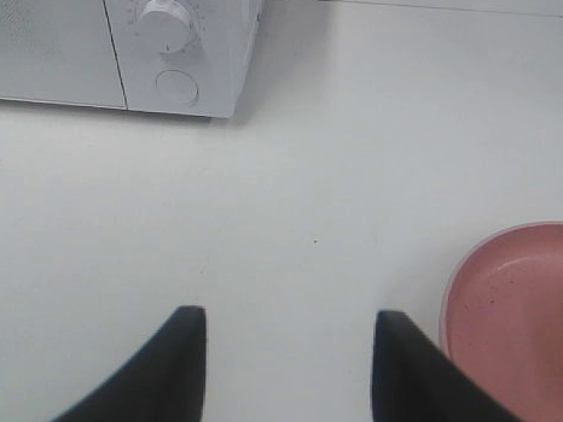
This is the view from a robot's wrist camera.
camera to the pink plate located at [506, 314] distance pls 38.6 cm
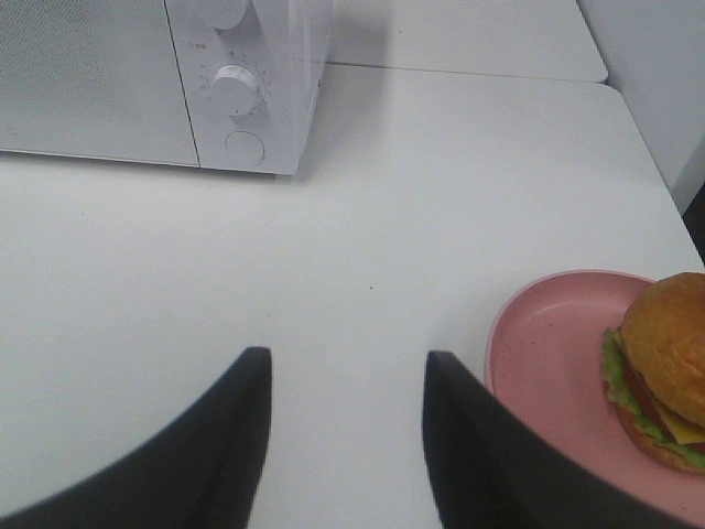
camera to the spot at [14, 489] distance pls 34.3 cm
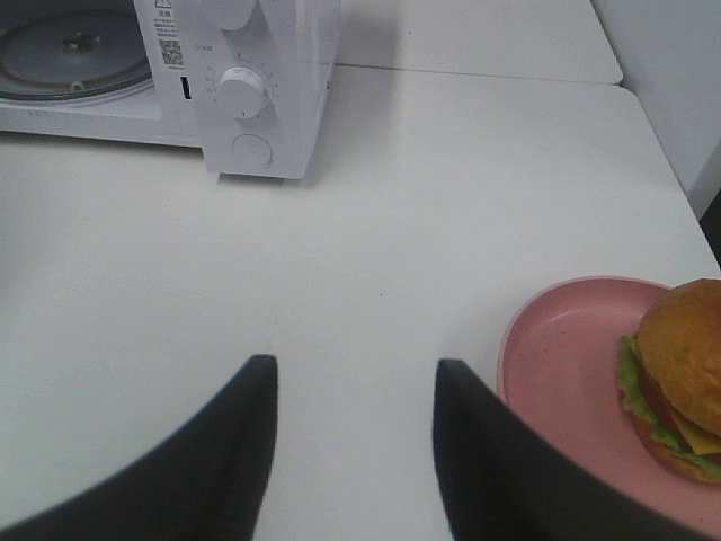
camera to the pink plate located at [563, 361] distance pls 38.8 cm
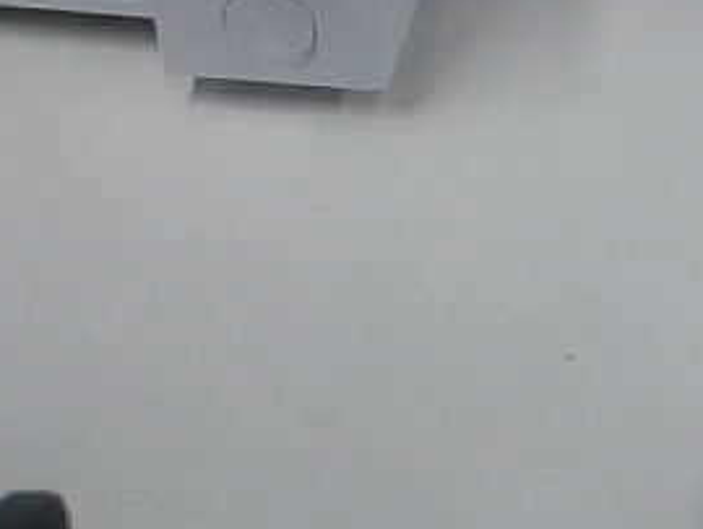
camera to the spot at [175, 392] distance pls 45.0 cm
